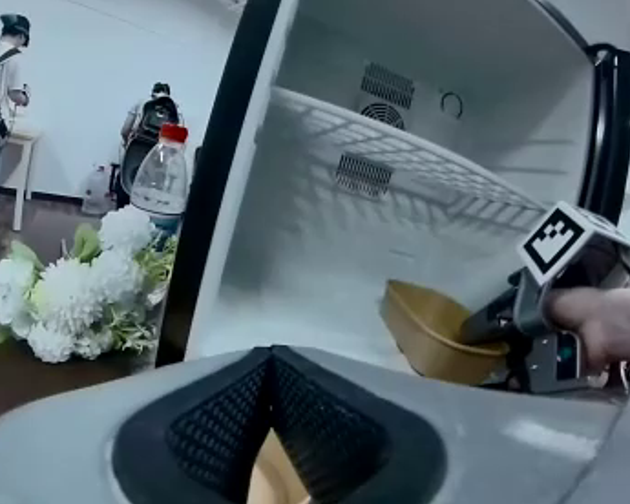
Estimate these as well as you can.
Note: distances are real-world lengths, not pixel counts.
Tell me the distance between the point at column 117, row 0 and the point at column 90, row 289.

3.390m

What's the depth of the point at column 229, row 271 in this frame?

0.359m

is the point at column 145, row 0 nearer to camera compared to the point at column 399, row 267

no

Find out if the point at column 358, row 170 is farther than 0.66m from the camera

no

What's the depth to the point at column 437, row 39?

0.303m

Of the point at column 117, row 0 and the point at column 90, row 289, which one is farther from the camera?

the point at column 117, row 0

